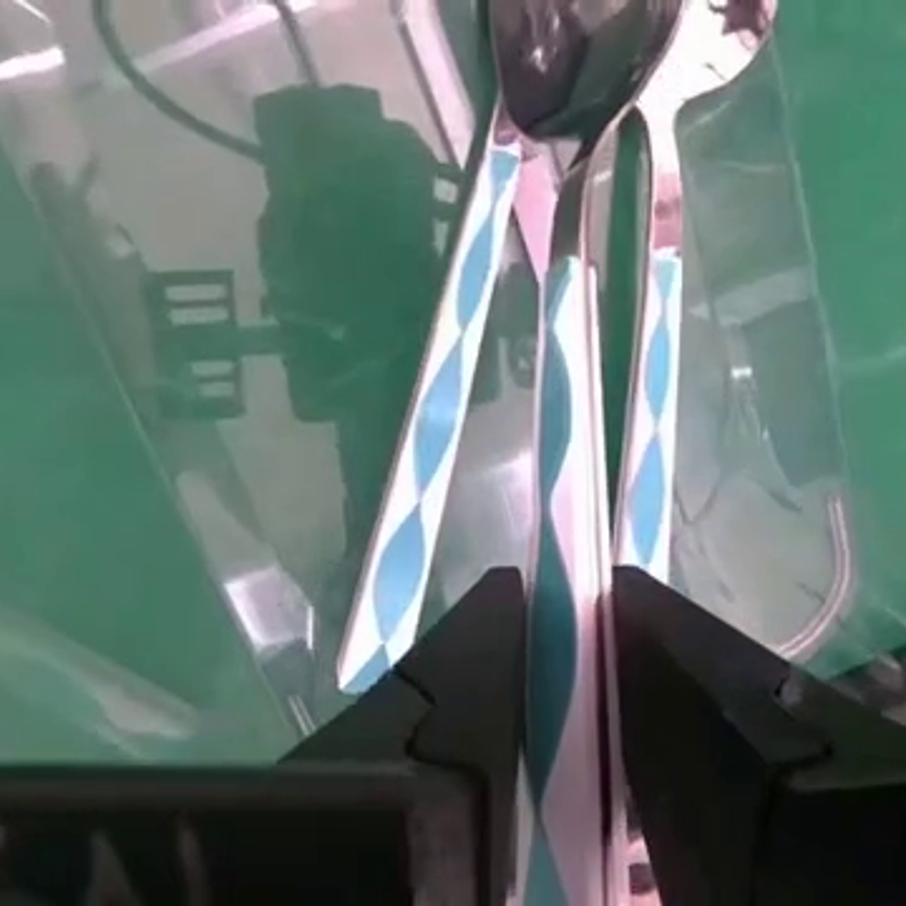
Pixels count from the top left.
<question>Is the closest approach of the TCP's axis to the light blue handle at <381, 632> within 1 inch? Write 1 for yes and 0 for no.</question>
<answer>0</answer>
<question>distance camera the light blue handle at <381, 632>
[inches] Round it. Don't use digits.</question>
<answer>Seven inches</answer>
